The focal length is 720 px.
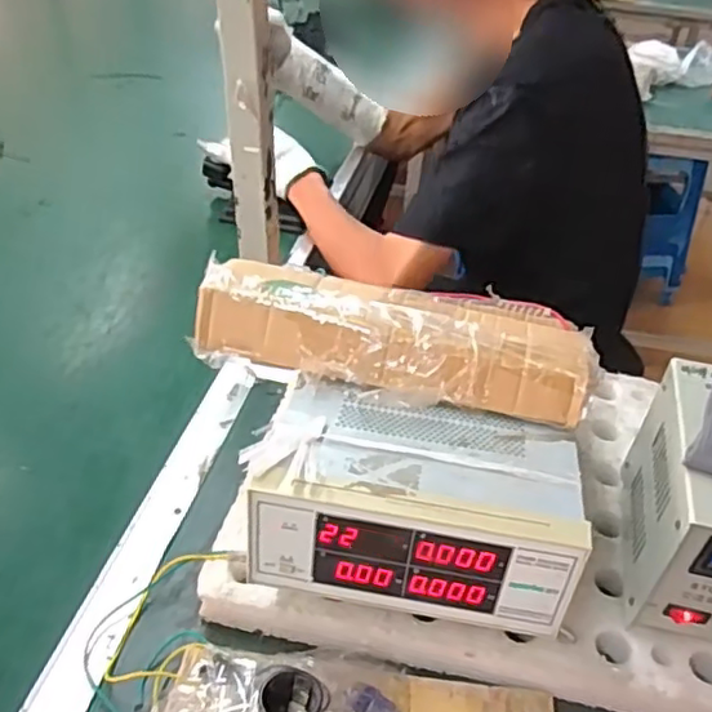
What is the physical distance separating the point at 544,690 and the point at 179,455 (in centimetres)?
40.1

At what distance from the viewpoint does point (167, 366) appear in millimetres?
813

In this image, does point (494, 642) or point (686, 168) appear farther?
point (686, 168)

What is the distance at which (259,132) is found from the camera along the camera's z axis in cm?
67.3

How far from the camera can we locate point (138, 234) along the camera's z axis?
107.1 centimetres

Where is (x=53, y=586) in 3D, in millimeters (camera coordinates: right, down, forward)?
(-250, 193, 585)

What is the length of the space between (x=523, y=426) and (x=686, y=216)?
1.93m

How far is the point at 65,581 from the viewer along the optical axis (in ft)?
1.93

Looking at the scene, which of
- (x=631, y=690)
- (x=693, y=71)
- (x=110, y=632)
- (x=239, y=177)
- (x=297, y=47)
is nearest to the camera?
(x=631, y=690)

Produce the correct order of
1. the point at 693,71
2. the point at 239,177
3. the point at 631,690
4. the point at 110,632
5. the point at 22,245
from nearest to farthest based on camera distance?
the point at 631,690
the point at 110,632
the point at 239,177
the point at 22,245
the point at 693,71

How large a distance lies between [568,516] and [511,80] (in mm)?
603

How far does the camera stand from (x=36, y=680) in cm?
51.1

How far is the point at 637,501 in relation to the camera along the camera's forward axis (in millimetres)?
566

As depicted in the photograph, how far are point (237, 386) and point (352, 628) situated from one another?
1.086ft

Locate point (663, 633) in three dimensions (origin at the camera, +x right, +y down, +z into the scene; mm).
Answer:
(228, 206, 501)

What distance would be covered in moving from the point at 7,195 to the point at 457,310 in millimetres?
805

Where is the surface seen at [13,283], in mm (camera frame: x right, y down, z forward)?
(-418, -80, 928)

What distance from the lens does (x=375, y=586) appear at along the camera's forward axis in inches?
17.97

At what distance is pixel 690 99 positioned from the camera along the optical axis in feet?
5.34

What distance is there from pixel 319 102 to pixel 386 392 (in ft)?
2.65

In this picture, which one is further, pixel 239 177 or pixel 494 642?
pixel 239 177

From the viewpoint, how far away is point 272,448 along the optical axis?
464 millimetres

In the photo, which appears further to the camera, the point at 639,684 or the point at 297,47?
the point at 297,47
